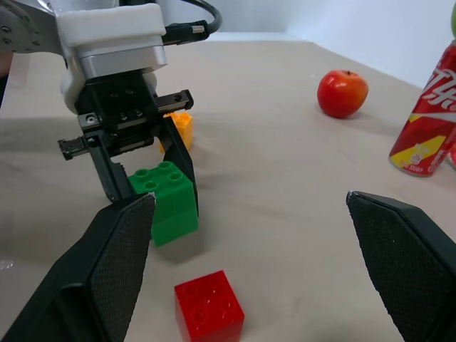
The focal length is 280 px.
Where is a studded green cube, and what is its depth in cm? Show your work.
Location: (176, 214)
Endpoints: (155, 168), (182, 236)
Span in the image = √((182 - 155)² + (236 - 168)²) = 73 px
Actual span ≈ 5.2 cm
Distance = focal length · actual span / span in the image = 280 · 5.2 / 73 = 19.9 cm
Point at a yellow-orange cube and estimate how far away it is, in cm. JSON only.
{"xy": [182, 119], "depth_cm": 29.7}
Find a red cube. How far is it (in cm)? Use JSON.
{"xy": [209, 315], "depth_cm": 14.7}
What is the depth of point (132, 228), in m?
0.079
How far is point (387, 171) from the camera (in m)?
0.338
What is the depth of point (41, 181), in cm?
26.6
